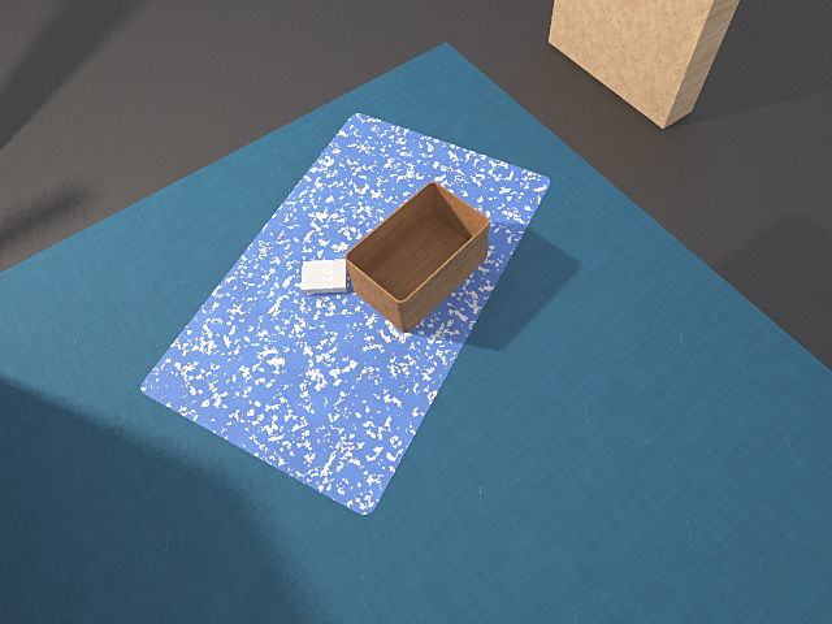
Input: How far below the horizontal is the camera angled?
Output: approximately 61 deg
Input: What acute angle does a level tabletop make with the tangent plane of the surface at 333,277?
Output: approximately 0 deg
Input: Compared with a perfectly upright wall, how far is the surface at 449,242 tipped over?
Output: approximately 90 deg
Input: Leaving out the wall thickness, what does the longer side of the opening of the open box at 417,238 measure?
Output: approximately 15.6 centimetres
